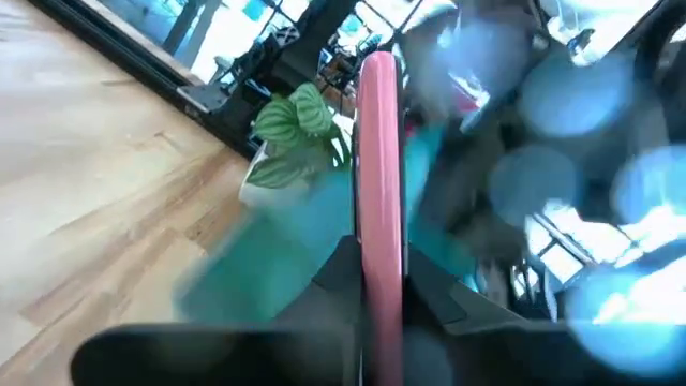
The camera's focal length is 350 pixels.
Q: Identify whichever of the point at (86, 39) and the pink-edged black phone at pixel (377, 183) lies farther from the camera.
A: the point at (86, 39)
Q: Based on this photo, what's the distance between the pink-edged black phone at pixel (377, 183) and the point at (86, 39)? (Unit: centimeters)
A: 55.0 cm
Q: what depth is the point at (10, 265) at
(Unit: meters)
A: 0.193 m
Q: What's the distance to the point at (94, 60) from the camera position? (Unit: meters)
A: 0.436 m
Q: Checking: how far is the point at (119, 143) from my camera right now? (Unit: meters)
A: 0.341 m
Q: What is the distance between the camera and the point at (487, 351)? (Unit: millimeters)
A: 48 mm
